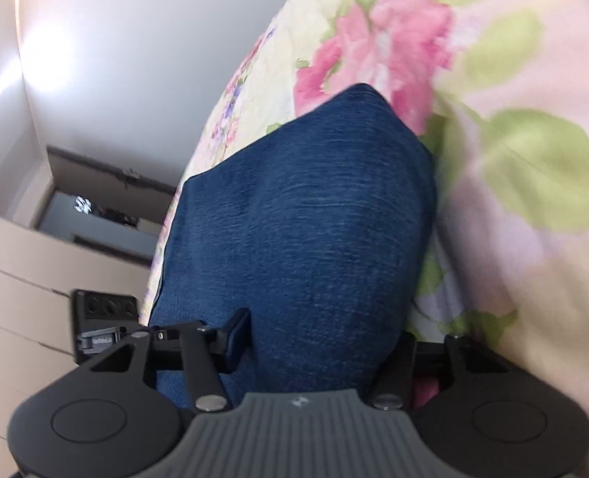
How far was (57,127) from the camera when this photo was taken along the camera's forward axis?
2.349m

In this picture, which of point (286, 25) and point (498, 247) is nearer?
point (498, 247)

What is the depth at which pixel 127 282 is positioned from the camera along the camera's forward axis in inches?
93.05

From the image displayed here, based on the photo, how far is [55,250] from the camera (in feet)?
6.672

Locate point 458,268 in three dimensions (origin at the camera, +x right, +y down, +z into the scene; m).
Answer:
(0.067, 0.012, 0.111)

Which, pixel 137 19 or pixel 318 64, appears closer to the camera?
pixel 318 64

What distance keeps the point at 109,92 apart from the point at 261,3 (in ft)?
5.020

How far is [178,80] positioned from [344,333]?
8.290 ft

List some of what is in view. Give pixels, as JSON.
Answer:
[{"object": "jeans", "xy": [304, 224]}]

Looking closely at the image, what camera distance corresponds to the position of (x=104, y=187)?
9.552 ft

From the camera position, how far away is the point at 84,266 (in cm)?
216.0

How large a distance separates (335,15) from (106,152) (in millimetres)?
3174

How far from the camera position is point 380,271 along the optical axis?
0.083 metres

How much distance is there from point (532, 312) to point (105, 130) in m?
3.258

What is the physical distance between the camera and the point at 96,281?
2.181 m

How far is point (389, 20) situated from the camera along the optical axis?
20.7 centimetres

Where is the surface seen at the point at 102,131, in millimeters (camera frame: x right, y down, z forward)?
(-1908, -1075, 2440)
